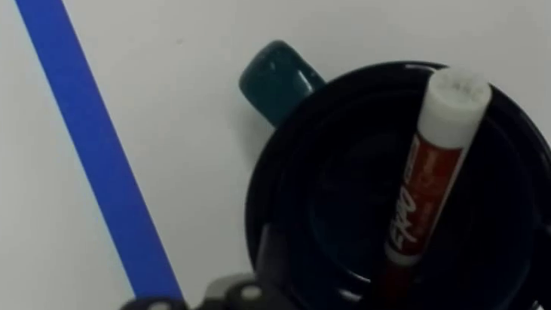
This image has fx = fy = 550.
Taking the spot at (411,87) as the reference, how far behind it is the spot at (412,4) in depth?
Options: 0.018 m | 0.038 m | 0.169 m | 0.080 m

0.080 m

What depth does the camera see the spot at (358,23) at?
Options: 0.095 m | 0.136 m | 0.193 m | 0.274 m

0.274 m

Depth of the spot at (66,74) from the viewer?
Options: 0.450 m | 0.297 m

0.297 m

depth of the spot at (524,80)
Options: 0.260 m | 0.123 m | 1.174 m | 0.553 m

0.260 m

